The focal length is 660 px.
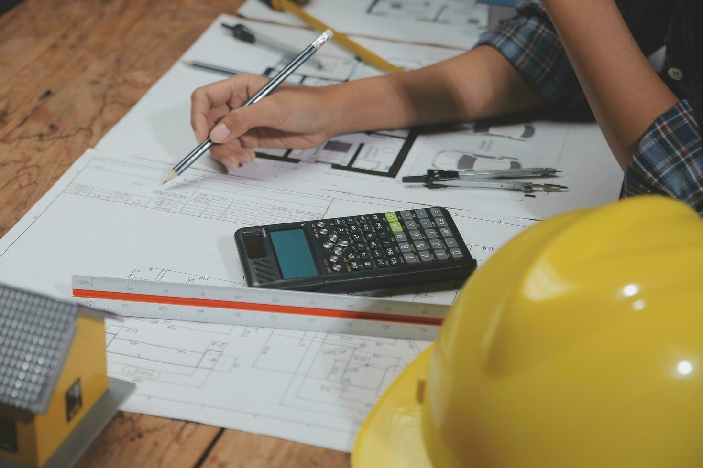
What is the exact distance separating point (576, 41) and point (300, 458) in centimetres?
45

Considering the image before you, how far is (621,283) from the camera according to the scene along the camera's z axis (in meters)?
0.35

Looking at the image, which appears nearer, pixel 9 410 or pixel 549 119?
pixel 9 410

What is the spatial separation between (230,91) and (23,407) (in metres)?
0.47

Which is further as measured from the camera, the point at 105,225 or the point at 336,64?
the point at 336,64

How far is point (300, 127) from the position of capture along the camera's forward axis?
0.75 metres

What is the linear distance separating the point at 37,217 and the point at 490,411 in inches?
19.6

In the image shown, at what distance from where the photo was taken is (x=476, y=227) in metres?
0.66

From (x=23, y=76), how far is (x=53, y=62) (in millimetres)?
49

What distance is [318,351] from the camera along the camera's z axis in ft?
1.73

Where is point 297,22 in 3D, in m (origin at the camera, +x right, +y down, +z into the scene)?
(-0.09, -0.33, 1.05)

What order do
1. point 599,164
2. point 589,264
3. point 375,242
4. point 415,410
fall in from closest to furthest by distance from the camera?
1. point 589,264
2. point 415,410
3. point 375,242
4. point 599,164

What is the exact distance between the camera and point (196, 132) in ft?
2.39

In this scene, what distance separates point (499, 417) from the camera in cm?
38

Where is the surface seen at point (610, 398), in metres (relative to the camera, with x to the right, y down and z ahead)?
(0.14, 0.09, 0.35)

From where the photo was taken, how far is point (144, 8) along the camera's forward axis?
1.07 meters

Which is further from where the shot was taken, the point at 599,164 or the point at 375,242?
the point at 599,164

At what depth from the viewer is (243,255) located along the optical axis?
583mm

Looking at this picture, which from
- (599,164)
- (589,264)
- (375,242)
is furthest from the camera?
(599,164)

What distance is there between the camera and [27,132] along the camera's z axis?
798 millimetres

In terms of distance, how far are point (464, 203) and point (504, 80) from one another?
0.72 feet

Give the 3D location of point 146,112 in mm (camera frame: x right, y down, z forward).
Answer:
(-257, -153, 833)

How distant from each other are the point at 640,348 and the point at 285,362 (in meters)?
0.27
